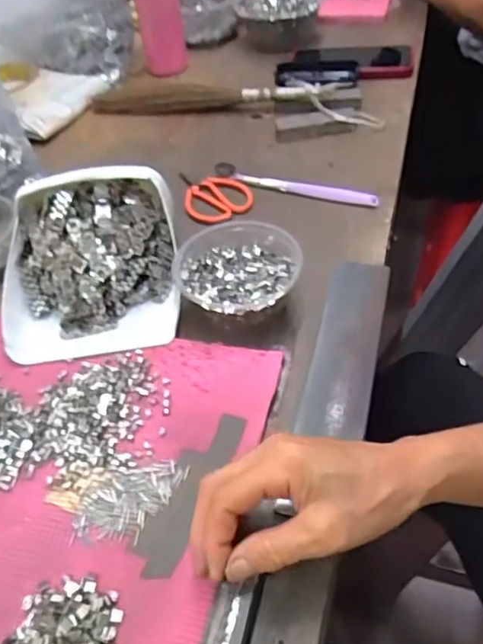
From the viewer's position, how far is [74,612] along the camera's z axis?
0.324 m

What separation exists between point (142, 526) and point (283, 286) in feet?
0.676

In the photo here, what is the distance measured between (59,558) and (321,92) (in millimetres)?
587

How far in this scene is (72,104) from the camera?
762 millimetres

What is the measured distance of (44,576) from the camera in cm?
34.8

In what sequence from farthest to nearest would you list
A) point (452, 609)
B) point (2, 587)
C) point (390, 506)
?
point (452, 609), point (2, 587), point (390, 506)

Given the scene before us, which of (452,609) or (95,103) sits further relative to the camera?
(452,609)

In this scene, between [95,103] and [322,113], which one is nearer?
[322,113]

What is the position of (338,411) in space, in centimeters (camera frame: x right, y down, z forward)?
(7.0, 6.4, 41.4)

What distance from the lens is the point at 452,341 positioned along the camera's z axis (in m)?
1.031

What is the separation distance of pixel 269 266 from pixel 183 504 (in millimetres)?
210

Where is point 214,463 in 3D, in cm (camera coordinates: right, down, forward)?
(-1.9, 9.7, 39.1)

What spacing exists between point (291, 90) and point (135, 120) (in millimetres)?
206

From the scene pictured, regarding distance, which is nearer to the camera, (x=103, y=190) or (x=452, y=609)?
(x=103, y=190)

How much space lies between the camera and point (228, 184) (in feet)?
2.034

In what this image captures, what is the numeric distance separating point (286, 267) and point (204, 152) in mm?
287

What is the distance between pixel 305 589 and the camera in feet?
1.139

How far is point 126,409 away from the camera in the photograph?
0.423 metres

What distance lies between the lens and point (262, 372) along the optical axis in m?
0.442

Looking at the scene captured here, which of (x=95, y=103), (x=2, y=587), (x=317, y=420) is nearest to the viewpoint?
(x=2, y=587)

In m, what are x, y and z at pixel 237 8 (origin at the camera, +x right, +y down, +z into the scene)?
(-0.007, -0.471, 0.863)

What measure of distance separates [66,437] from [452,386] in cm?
38.1

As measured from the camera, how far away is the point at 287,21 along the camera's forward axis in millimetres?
829
